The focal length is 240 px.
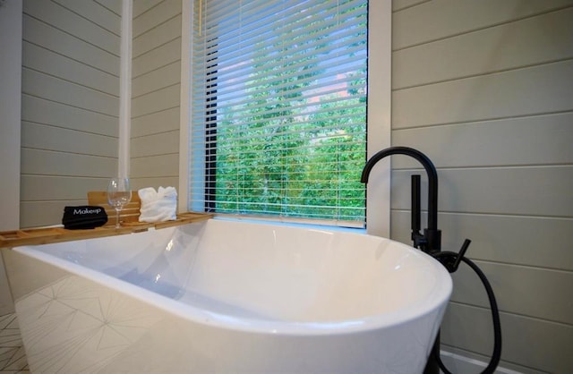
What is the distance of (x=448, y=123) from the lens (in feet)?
3.34

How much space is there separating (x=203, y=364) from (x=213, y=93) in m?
1.74

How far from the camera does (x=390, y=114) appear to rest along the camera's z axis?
1.14 metres

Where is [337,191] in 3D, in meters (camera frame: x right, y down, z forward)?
(0.28, 0.02, 1.34)

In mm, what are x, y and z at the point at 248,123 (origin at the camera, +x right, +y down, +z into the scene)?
(-258, -434, 1611)

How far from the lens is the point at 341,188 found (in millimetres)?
1328

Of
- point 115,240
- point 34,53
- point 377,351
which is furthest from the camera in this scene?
point 34,53

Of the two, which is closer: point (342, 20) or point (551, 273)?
point (551, 273)

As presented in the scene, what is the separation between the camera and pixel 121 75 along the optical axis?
215 cm

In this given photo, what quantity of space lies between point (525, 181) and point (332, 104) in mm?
894

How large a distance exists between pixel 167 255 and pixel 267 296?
28.9 inches

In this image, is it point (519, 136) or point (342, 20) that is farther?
point (342, 20)

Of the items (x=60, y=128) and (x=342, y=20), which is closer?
(x=342, y=20)

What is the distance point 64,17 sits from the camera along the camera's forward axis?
5.92 feet

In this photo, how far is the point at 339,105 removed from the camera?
132 cm

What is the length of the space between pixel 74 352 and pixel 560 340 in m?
1.57

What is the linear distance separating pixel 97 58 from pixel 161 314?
2441mm

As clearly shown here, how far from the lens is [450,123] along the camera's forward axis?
101 centimetres

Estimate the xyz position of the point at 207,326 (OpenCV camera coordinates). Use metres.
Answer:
(-0.14, 0.24, 0.41)

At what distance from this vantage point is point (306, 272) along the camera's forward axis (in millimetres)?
1185

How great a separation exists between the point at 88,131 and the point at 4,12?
2.61 ft

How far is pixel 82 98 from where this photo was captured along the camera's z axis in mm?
1915

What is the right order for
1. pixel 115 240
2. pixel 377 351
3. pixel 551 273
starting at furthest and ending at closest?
pixel 115 240, pixel 551 273, pixel 377 351
